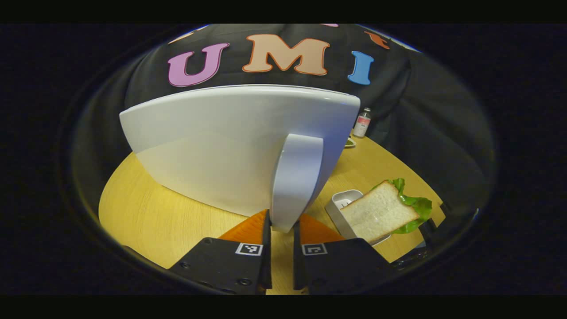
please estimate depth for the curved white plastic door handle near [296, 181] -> 8.5 cm.
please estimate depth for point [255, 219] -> 12.3 cm.
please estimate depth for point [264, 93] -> 8.2 cm.
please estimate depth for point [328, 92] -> 7.7 cm.
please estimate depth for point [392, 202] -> 16.6 cm.
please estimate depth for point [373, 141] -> 60.7 cm.
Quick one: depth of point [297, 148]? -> 8.9 cm.
